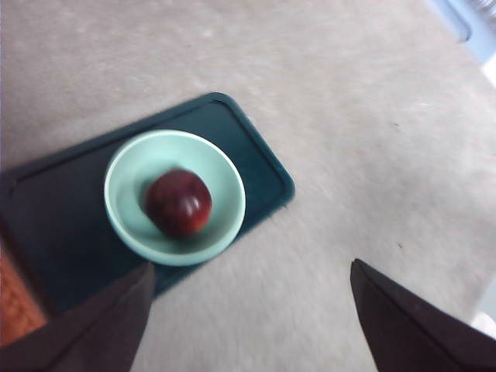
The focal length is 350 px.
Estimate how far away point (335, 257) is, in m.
0.414
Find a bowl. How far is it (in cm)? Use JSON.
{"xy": [152, 153], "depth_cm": 33.4}
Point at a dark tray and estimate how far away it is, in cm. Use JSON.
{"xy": [57, 232], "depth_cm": 31.0}
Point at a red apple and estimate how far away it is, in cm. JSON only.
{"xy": [178, 199], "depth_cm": 30.5}
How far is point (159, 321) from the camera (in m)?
0.316
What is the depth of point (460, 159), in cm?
58.1
